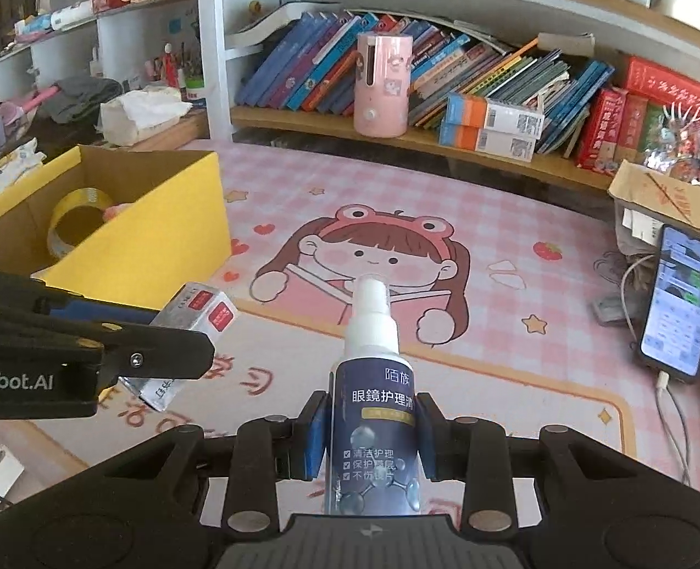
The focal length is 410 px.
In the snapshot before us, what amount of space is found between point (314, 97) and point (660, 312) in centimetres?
63.9

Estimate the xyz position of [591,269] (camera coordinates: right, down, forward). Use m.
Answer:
(0.287, -0.021, 0.428)

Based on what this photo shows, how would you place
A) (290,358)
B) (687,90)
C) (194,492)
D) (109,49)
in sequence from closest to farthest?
(194,492) < (290,358) < (687,90) < (109,49)

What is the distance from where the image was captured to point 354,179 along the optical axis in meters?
0.58

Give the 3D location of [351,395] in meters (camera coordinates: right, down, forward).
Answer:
(0.000, 0.035, 0.126)

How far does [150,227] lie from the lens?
300mm

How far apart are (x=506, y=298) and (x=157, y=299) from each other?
327 millimetres

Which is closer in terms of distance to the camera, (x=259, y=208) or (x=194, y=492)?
(x=194, y=492)

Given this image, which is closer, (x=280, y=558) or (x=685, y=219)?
(x=280, y=558)

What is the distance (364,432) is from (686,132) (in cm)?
64.0

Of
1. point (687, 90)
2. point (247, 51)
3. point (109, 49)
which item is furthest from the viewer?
point (109, 49)

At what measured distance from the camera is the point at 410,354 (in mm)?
328

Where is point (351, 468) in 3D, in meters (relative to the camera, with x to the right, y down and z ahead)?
(0.000, 0.053, 0.110)

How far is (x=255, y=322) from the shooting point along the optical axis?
353 millimetres

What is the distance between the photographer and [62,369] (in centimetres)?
8.1

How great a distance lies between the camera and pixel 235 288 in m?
0.39

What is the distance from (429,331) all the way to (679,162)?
487 millimetres

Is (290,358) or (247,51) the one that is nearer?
(290,358)

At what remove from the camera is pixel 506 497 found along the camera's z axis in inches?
2.33

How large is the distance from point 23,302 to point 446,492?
25.5 centimetres

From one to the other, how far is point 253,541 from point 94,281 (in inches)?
10.53

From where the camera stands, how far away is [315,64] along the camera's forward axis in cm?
65.4

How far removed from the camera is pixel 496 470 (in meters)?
0.07
